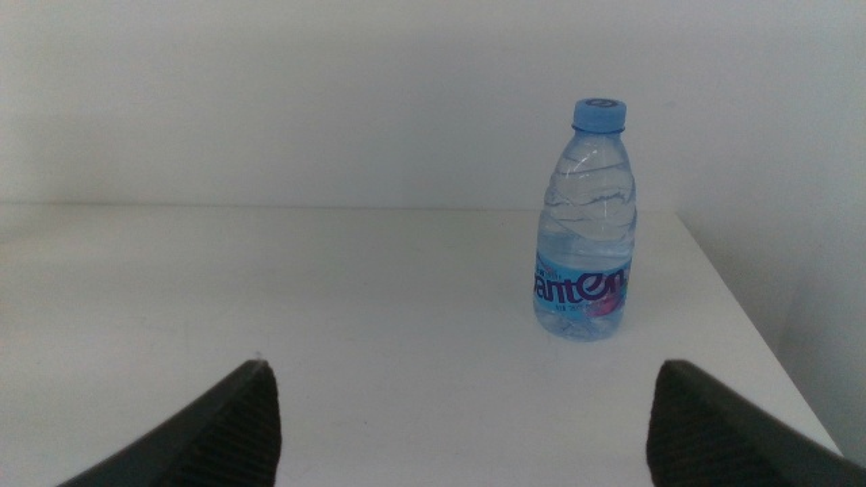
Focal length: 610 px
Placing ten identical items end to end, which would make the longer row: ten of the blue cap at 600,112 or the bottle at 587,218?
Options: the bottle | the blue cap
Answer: the bottle
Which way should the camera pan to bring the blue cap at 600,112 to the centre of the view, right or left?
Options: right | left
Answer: right
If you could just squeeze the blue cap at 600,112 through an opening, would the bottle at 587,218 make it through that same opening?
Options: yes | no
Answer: no
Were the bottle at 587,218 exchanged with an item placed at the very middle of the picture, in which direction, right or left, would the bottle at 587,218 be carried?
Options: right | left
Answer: left
